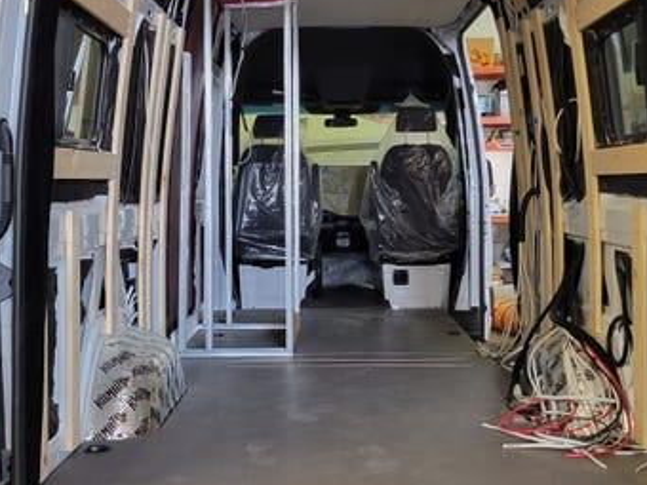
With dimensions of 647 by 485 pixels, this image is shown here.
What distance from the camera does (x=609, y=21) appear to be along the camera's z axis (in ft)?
8.28

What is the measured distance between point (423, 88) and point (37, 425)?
167 inches

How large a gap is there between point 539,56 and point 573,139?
49cm

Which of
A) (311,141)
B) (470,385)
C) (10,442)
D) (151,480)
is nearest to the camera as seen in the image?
(10,442)

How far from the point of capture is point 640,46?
236 cm

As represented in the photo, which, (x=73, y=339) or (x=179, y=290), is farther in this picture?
(x=179, y=290)

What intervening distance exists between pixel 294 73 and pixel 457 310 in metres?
1.93

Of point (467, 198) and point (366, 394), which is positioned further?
point (467, 198)

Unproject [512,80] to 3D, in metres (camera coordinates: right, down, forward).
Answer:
(1.00, -0.85, 3.81)

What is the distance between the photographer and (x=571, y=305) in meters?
3.14

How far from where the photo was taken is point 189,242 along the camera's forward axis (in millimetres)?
4117

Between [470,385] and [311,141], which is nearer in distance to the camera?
[470,385]

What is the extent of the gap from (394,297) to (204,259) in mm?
1555

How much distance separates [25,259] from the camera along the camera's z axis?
5.27 ft

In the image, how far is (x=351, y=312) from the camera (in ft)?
16.9

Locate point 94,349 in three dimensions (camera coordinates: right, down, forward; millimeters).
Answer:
(-784, 360, 2585)

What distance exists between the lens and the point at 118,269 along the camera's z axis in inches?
109

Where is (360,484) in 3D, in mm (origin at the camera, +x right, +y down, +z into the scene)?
(108, 684, 2149)

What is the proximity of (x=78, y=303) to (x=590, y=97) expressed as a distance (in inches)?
78.2

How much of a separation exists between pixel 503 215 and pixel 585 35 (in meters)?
6.01

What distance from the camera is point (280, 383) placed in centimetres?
331

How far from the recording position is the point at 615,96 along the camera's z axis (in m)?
2.64

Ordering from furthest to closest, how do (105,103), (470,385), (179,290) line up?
1. (179,290)
2. (470,385)
3. (105,103)
